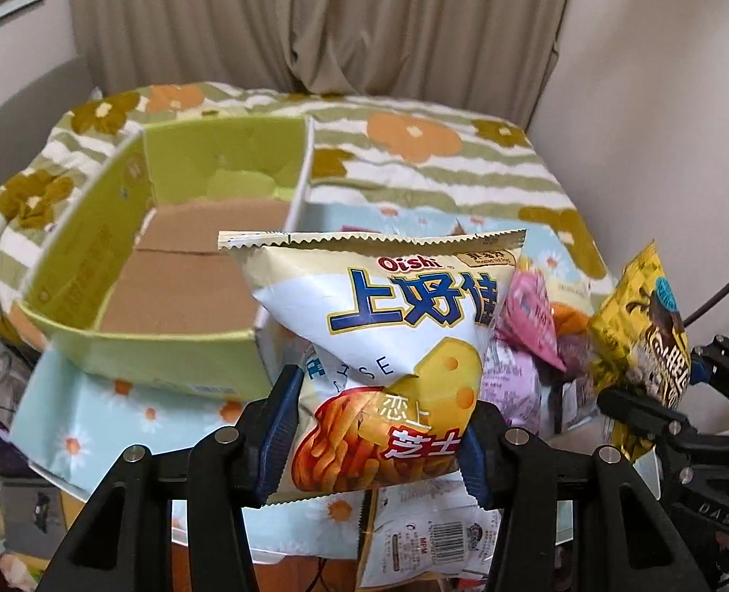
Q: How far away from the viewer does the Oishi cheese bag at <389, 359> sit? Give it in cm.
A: Estimated at 8.6 centimetres.
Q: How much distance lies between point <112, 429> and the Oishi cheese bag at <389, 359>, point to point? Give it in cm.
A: Looks like 32.3 centimetres.
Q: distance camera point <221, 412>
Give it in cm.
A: Maybe 26.9 centimetres.
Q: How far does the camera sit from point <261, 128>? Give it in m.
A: Maybe 0.365 metres.
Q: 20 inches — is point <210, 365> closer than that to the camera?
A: Yes.
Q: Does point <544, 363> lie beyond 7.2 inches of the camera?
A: Yes.
